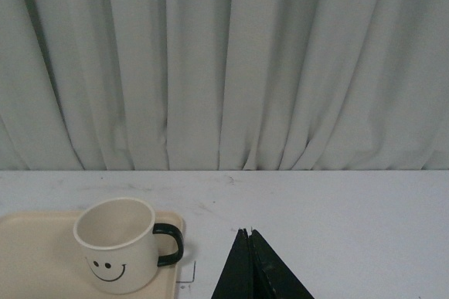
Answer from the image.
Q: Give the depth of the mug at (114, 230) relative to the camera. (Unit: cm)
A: 42.6 cm
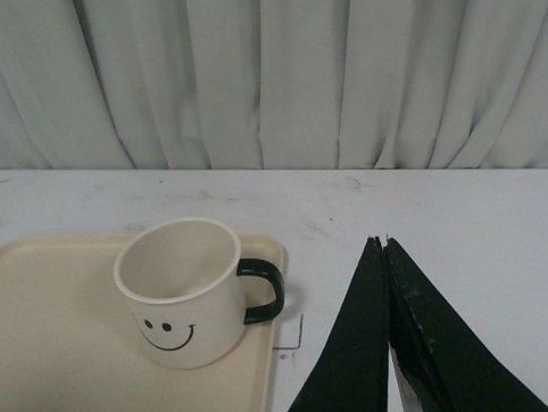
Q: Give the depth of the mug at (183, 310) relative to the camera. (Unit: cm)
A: 31.4 cm
